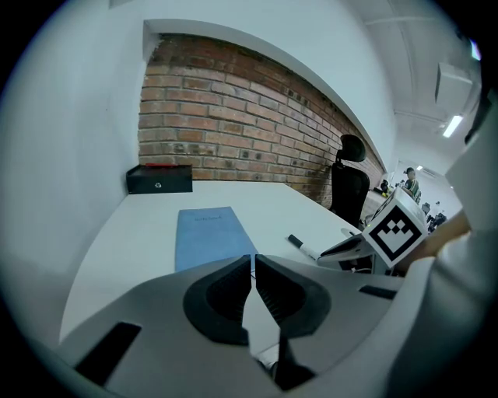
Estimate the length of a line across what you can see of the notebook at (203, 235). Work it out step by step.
Physical size ≈ 14.9 cm
Endpoints: (176, 241), (242, 227)
Size in pixels = √((242 − 176)² + (241 − 227)²) = 67 px
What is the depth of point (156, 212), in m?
0.276
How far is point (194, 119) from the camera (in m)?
0.425
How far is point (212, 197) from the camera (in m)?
0.417
